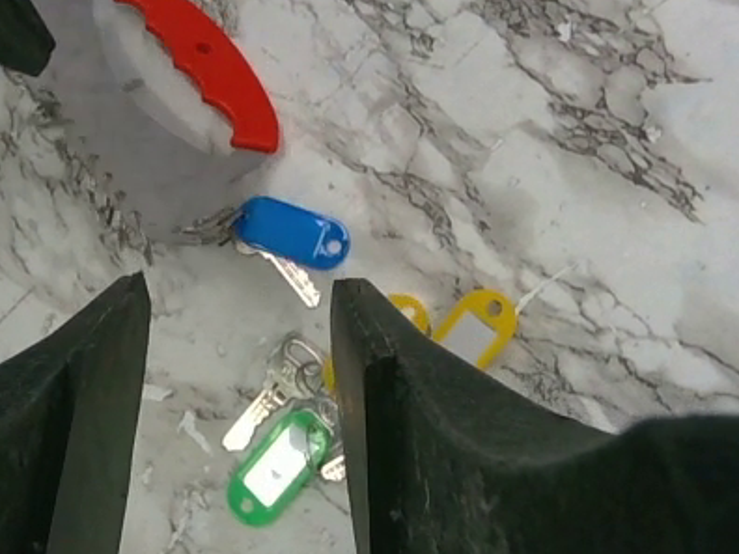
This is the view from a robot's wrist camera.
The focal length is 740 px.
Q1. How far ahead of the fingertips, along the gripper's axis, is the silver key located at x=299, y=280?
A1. 8.4 centimeters more.

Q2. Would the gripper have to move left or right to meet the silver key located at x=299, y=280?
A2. Right, that's it.

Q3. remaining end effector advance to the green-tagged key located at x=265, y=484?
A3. 1.3 centimeters from the fingertips.

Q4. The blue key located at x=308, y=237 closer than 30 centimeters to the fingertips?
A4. Yes

